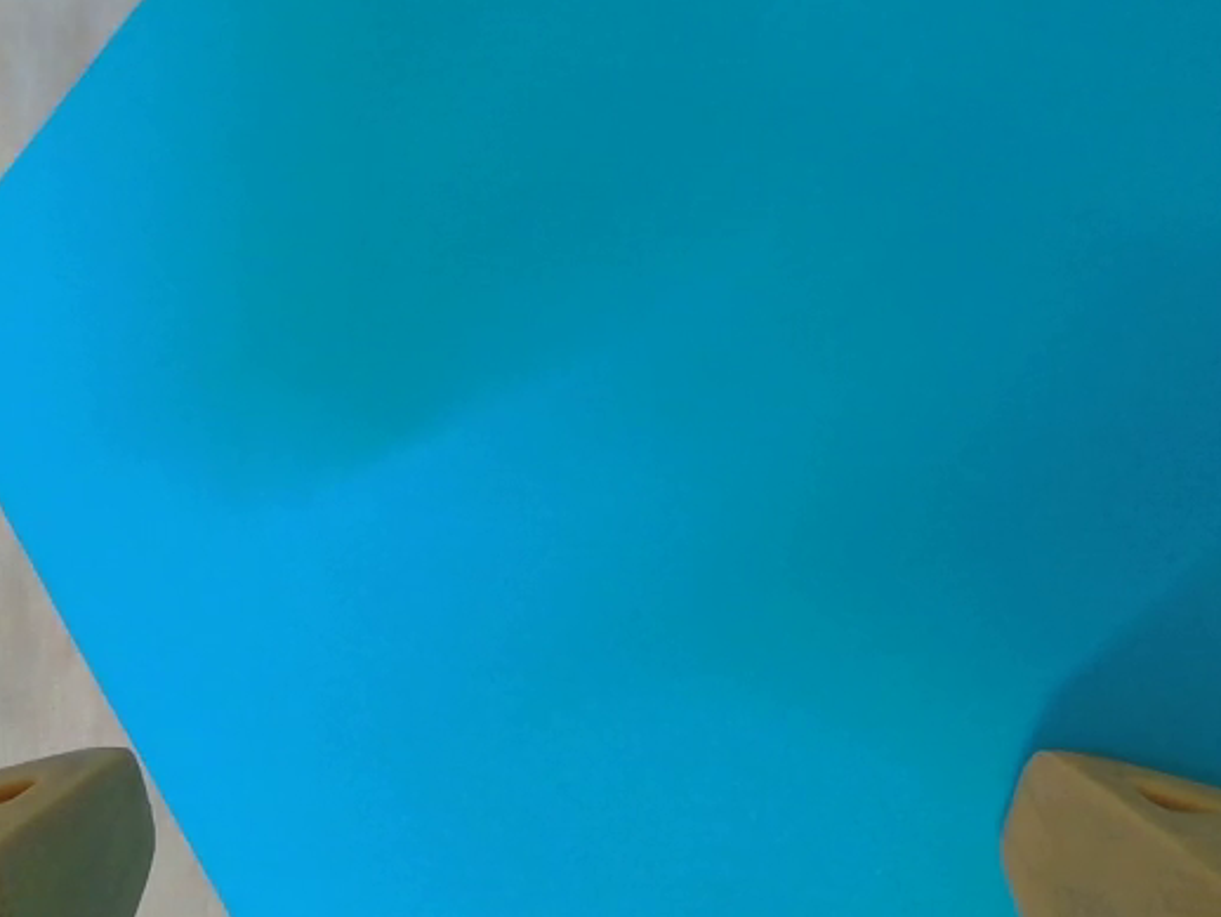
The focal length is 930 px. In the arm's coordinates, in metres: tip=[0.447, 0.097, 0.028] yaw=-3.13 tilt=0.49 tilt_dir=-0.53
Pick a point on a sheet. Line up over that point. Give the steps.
Sheet: pixel (651, 441)
Going straight down, the gripper lands at: (645, 714)
Offset right in the picture ~ 0.000 m
Offset up in the picture ~ 0.033 m
Picture right, in the arm's axes = (cos(yaw), sin(yaw)) = (cos(-3.13), sin(-3.13)) = (-1.000, -0.012)
Picture up, in the arm's axes = (-sin(yaw), cos(yaw)) = (0.012, -1.000)
Move = offset right * picture right + offset up * picture up = 0.000 * (-1.000, -0.012) + 0.033 * (0.012, -1.000) = (0.000, -0.033) m
New position = tip + move = (0.447, 0.097) + (0.000, -0.033) = (0.447, 0.064) m
Length of the move = sqrt(0.000**2 + (-0.033)**2) = 0.033 m
Lined up to begin with (within 0.02 m)? 0.033 >= 0.02, so no
